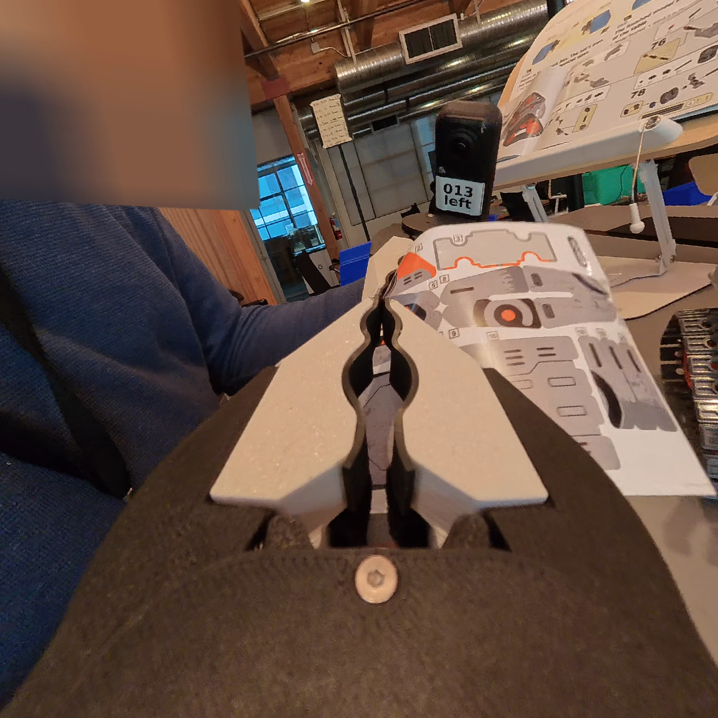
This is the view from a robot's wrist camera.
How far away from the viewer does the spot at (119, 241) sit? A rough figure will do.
27 cm
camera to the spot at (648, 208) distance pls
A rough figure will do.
67 cm
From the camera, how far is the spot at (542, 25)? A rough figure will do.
398 cm
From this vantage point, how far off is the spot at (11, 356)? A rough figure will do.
19 cm
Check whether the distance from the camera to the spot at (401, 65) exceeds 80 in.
Yes
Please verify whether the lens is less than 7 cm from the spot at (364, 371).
No
